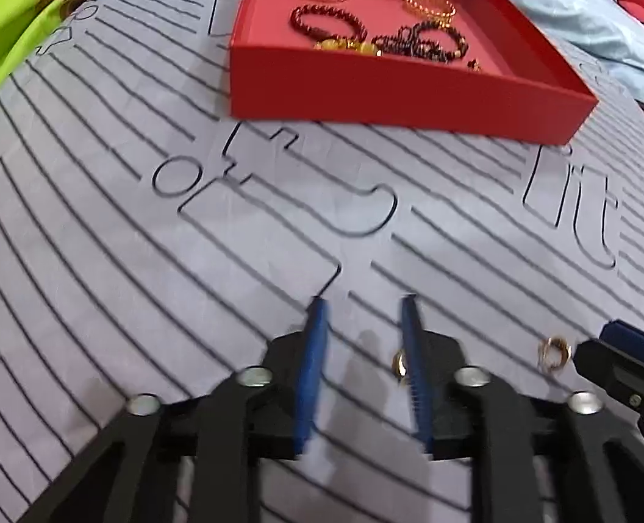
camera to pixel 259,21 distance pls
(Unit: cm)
24.9 cm
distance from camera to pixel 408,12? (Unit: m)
0.298 m
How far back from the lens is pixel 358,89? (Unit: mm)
182 mm
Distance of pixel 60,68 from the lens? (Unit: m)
0.196 m
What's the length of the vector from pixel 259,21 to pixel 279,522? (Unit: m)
0.316 m
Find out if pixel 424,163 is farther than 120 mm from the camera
yes
